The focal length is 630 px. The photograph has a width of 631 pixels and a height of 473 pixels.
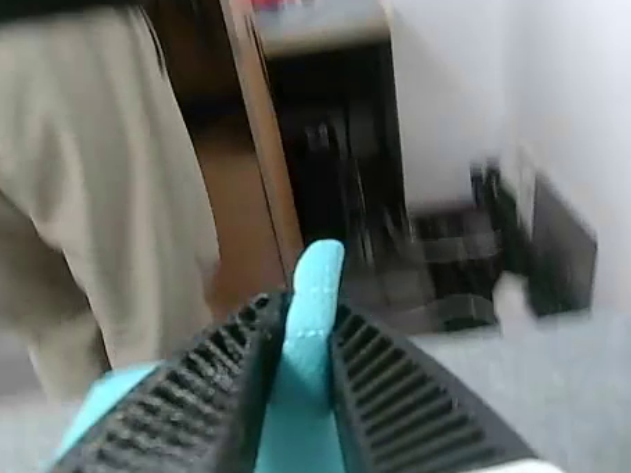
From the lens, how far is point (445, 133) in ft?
3.886

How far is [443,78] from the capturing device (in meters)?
1.111

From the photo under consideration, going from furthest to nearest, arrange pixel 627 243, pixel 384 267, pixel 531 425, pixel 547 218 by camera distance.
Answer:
1. pixel 384 267
2. pixel 547 218
3. pixel 627 243
4. pixel 531 425

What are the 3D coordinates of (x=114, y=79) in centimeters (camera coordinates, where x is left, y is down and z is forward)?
(20.9, -16.3, 65.6)

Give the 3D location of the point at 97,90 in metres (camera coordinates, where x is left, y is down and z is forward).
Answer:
(0.224, -0.150, 0.651)

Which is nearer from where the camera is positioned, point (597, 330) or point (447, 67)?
point (597, 330)

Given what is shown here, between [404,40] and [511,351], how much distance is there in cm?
70.0

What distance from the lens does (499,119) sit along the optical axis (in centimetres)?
114.6

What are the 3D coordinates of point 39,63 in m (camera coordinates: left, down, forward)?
(0.264, -0.167, 0.608)

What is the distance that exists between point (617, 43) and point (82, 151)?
61.6 centimetres

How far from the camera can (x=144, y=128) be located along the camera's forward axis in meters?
0.697

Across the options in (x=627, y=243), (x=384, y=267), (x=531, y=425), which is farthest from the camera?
(x=384, y=267)

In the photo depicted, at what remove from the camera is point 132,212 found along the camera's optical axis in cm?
74.4

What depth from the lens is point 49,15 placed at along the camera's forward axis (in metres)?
0.595

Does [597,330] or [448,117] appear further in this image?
[448,117]

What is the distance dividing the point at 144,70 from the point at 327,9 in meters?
0.500

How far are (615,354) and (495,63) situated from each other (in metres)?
0.713

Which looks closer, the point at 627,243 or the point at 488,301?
the point at 627,243

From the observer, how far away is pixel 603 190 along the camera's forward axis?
2.759ft

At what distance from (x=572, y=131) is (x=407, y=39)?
0.341 meters

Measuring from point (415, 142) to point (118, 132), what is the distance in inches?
25.98

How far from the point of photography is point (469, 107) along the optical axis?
3.758 ft

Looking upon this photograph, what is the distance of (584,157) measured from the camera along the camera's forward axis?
0.869 metres
